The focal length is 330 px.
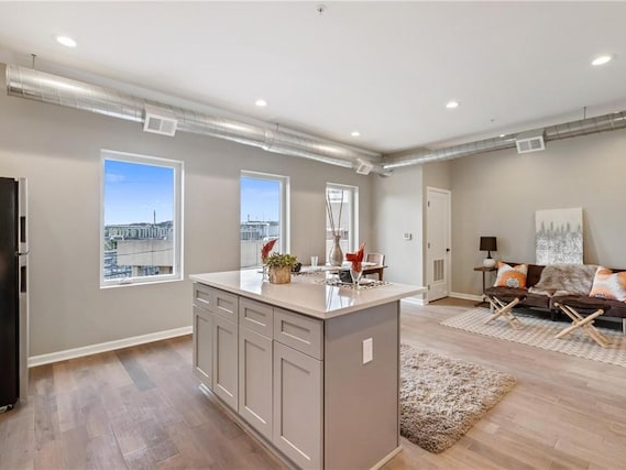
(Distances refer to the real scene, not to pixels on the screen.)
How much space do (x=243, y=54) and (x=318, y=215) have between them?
3.29m

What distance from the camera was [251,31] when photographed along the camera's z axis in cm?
245

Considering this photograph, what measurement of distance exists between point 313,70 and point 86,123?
2.50 metres

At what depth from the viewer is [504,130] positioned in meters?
4.82

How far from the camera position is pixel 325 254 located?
5.87 metres

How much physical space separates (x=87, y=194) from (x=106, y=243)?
58cm

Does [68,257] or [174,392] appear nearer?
[174,392]

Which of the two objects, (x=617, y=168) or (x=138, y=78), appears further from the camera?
(x=617, y=168)

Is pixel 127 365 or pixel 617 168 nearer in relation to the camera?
pixel 127 365

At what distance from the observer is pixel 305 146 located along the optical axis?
4676 mm

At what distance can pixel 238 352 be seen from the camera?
2.21 m

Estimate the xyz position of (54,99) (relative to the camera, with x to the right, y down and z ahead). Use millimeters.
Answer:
(-2255, -1181, 2850)

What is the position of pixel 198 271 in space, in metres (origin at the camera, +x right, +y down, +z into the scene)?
(-1.53, 0.48, 4.35)

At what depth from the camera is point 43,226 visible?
3.28 m

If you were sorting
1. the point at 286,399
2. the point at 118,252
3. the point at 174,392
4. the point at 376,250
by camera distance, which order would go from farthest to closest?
1. the point at 376,250
2. the point at 118,252
3. the point at 174,392
4. the point at 286,399

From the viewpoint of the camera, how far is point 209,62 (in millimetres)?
2880

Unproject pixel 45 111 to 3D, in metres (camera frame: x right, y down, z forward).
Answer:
(-2.68, -1.24, 3.28)

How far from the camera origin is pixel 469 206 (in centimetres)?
632

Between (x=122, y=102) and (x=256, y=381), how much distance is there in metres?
2.89

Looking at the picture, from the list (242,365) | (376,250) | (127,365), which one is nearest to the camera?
(242,365)

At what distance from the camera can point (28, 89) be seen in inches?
106

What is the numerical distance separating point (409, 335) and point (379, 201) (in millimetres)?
3197

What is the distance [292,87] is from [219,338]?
255 centimetres
